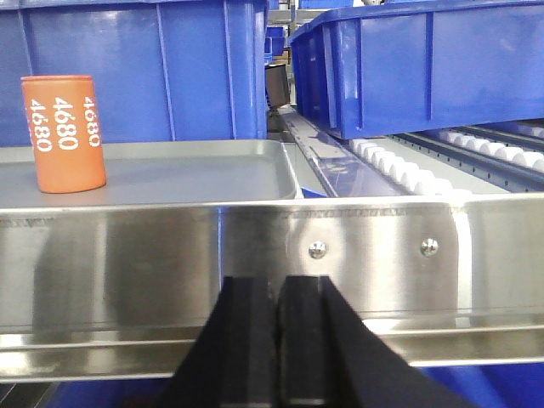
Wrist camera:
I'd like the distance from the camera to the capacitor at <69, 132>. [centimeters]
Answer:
29.9
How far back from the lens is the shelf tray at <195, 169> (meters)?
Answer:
0.386
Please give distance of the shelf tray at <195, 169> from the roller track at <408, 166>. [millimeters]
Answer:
206
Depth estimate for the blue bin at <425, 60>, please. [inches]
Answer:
23.6
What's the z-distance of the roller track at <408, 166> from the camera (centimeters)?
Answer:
41.2
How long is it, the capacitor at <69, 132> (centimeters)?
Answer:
8.2
